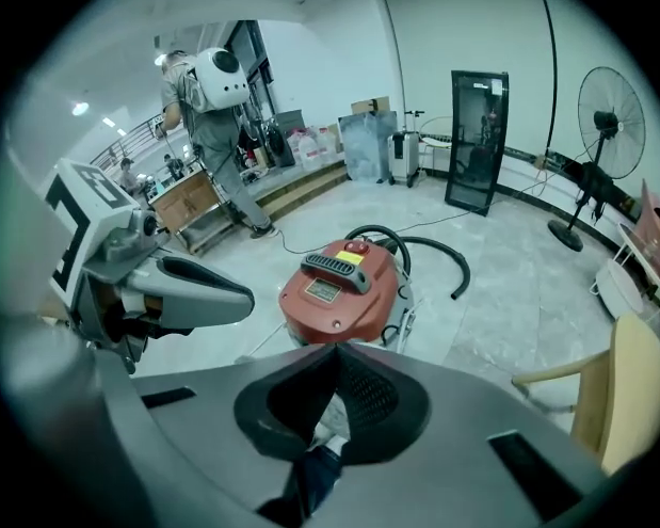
1. If I drew a straight line from the spot at [428, 221] to the spot at [292, 179], how long would it be? I need it in m. Roughly is fine. Use a full sentence.
The Euclidean distance from the spot at [428, 221] to the spot at [292, 179] measures 1.7 meters.
2. Find a vacuum. Give the pixel, then the depth in m. Not visible? Then just say "None".
[339, 289], 0.3 meters
3. how far is the spot at [248, 206] from the spot at [344, 229] in real life
I need it in m. Roughly is fine. Use a full sentence.
The real-world distance between the spot at [344, 229] and the spot at [248, 206] is approximately 0.8 meters.
